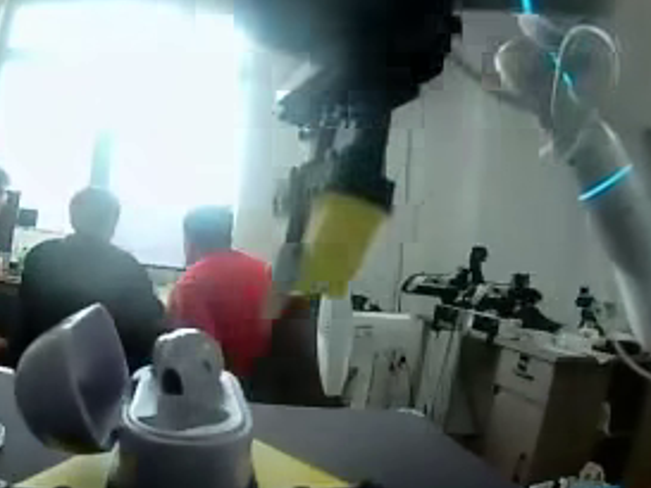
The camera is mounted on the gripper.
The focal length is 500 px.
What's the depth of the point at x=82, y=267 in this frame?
1474 millimetres

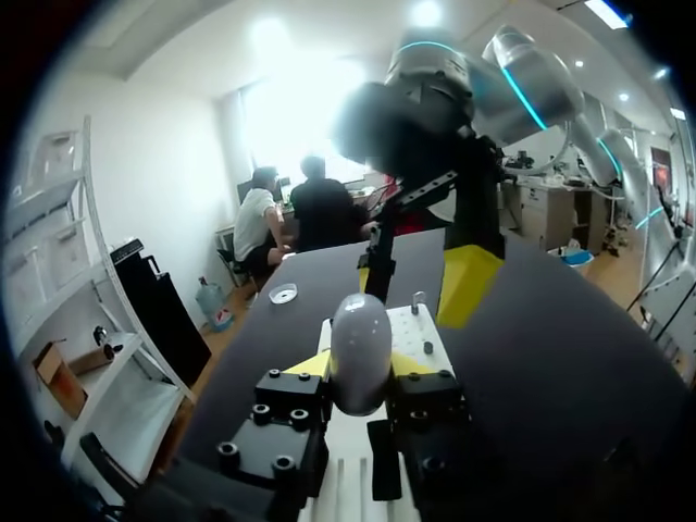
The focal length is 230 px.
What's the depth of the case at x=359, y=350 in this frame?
76 millimetres

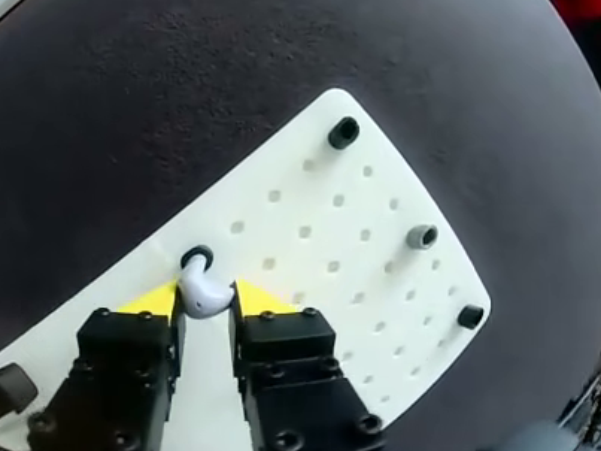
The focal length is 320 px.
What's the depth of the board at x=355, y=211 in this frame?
142 millimetres

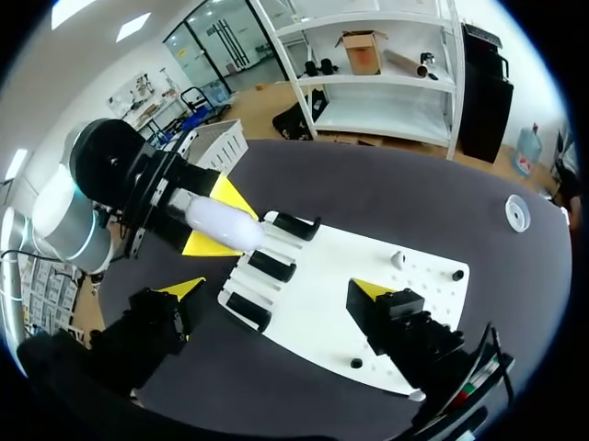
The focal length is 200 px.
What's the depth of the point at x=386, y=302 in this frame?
66 millimetres

